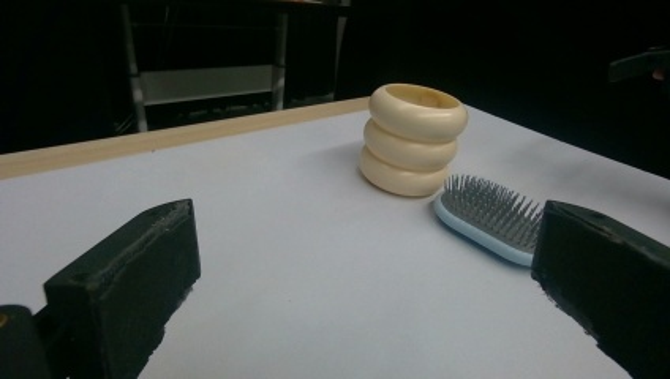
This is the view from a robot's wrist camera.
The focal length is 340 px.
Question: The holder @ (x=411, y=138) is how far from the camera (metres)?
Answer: Around 0.332 metres

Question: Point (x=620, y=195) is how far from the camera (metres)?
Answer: Around 0.457 metres

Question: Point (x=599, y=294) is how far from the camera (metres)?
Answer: Around 0.069 metres

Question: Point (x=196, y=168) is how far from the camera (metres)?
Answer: Around 0.362 metres

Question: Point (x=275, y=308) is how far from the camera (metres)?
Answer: Around 0.232 metres

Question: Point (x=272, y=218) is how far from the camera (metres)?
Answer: Around 0.311 metres

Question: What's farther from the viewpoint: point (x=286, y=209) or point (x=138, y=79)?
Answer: Point (x=138, y=79)

